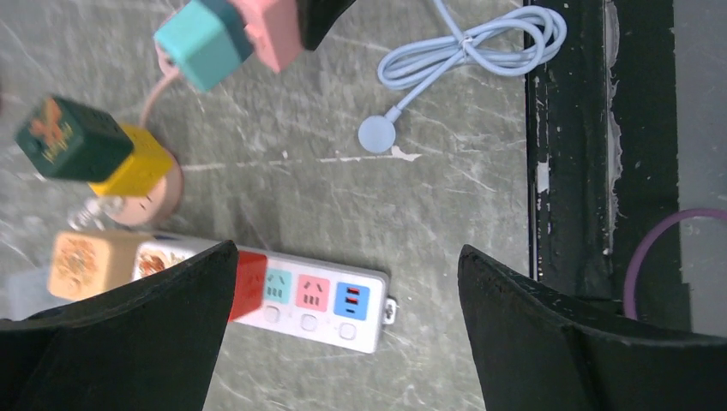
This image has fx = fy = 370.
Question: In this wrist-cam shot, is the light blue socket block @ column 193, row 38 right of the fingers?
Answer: No

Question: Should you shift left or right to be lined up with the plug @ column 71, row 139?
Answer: Left

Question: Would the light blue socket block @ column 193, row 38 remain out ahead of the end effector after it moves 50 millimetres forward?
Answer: Yes

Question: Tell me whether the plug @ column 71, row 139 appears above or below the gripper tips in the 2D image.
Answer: Above

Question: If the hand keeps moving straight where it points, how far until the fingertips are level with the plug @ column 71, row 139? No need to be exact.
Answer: 156 millimetres

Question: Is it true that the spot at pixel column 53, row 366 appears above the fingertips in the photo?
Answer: No

